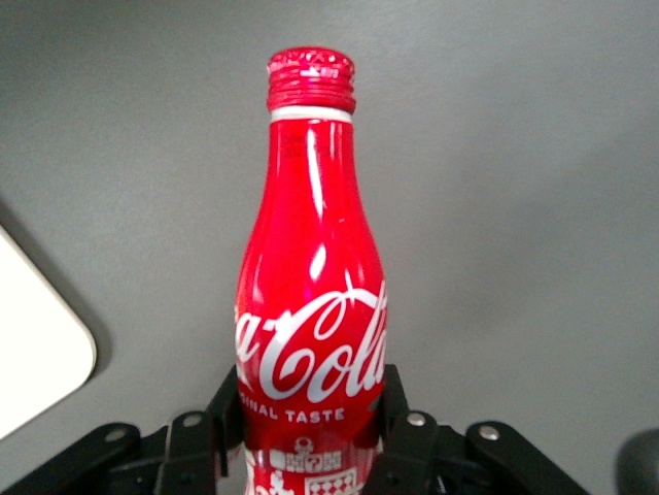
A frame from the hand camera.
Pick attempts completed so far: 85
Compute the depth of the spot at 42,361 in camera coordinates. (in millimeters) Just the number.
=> 312
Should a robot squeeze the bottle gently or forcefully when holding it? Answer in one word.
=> Gently
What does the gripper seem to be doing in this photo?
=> It seems to be grasping a bottle between its black fingers.
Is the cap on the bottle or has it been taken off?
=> The cap is on the bottle.
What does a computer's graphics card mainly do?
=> It mainly processes and renders images for display on a screen.
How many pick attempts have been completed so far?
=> So far, 85 pick attempts have been completed.
